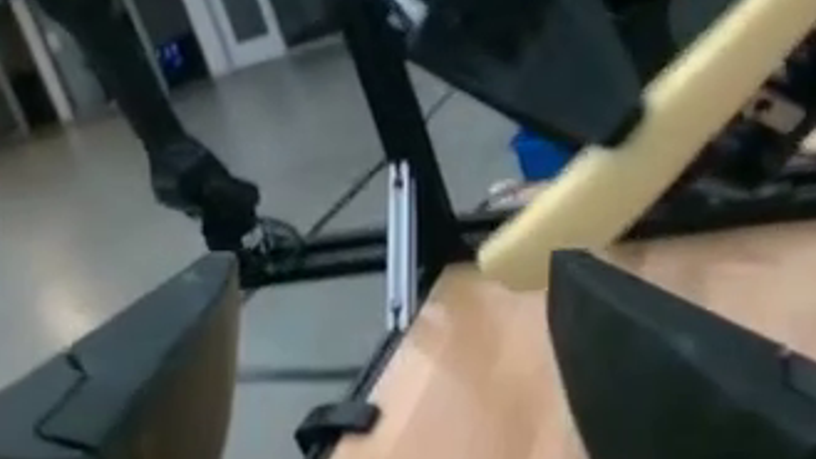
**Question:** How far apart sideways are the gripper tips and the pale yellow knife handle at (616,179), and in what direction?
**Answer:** Right by 5.5 cm

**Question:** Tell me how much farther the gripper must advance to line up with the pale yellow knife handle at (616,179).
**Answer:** 6.4 cm

